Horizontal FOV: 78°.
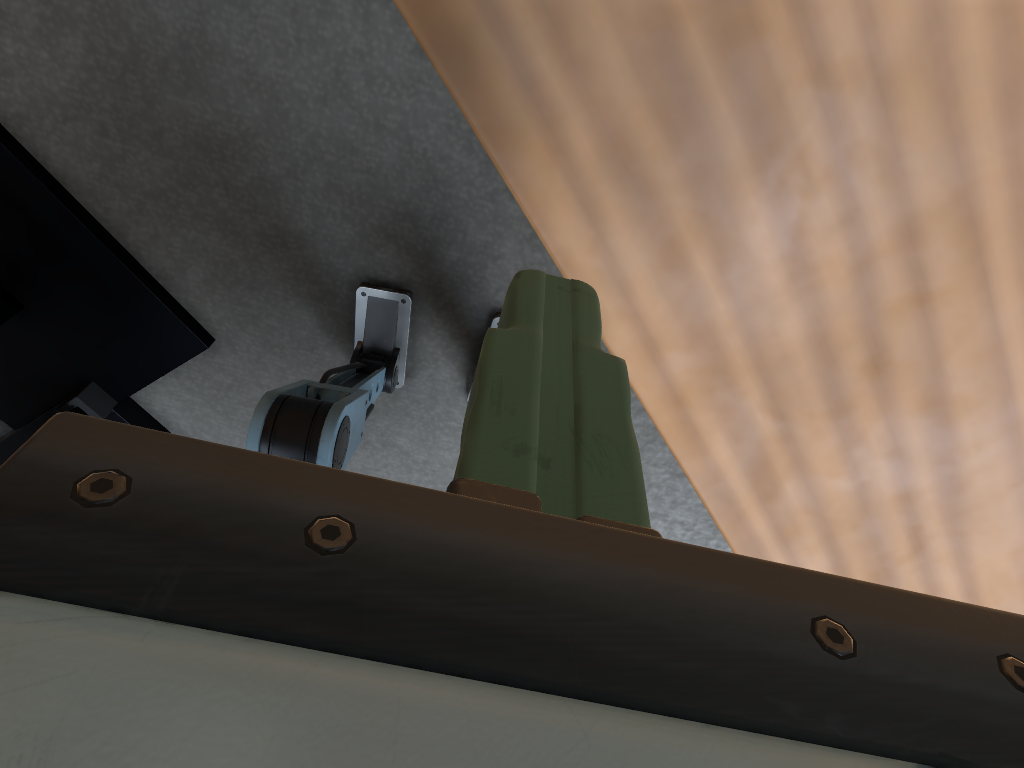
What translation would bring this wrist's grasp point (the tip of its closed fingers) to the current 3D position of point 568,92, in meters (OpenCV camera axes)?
(0.007, -0.060, 0.018)

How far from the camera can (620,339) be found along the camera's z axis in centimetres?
21.2

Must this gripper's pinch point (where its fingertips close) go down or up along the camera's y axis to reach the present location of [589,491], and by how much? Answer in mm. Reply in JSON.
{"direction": "down", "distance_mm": 32}

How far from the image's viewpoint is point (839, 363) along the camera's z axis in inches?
8.36

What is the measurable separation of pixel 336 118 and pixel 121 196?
38.2 cm

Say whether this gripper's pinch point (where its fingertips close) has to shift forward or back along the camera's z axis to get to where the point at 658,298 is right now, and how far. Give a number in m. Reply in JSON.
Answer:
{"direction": "forward", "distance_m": 0.051}

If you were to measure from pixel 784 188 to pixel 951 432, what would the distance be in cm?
11.6

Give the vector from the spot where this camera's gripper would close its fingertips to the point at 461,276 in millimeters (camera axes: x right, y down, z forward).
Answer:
(-91, -159, 891)

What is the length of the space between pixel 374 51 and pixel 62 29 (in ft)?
1.40

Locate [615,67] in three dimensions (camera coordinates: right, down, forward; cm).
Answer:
(2.7, -8.2, 16.5)

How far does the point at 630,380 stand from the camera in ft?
0.73

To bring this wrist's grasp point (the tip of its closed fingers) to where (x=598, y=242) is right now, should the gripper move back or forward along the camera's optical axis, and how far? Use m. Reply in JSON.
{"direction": "forward", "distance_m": 0.042}

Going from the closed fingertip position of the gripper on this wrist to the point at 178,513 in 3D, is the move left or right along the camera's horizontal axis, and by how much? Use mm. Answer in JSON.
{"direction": "left", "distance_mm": 38}

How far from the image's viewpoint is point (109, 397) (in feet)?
3.92

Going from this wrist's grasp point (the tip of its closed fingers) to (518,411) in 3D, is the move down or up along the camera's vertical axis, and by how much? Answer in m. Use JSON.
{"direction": "down", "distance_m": 0.022}

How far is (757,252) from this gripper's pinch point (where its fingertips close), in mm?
80

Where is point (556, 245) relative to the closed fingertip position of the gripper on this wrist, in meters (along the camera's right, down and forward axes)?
(0.005, -0.025, 0.043)

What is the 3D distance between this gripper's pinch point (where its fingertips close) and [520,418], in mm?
57

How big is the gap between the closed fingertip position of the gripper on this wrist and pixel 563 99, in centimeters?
6.2

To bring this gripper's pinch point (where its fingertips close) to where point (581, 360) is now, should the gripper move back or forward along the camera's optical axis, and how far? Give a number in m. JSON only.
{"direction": "back", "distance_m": 0.035}
